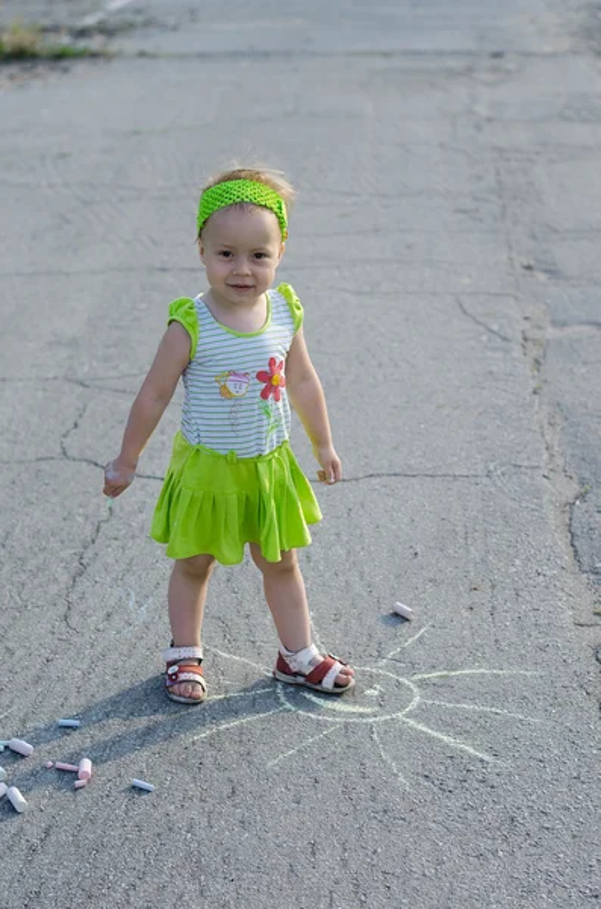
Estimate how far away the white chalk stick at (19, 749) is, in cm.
347.3
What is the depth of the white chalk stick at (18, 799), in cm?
328.1
